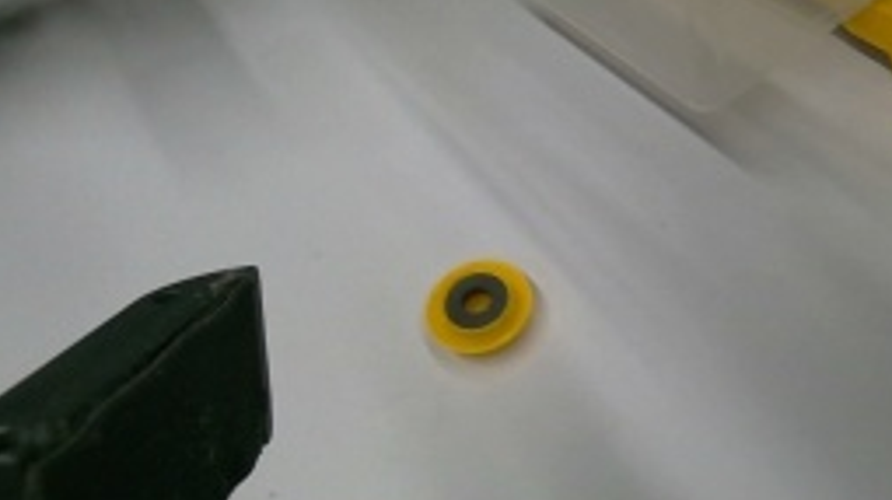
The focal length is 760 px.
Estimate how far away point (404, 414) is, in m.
0.196
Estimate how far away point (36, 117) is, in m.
0.296
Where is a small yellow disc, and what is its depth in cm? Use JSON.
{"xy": [477, 312], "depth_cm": 20.8}
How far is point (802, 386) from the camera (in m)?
0.185
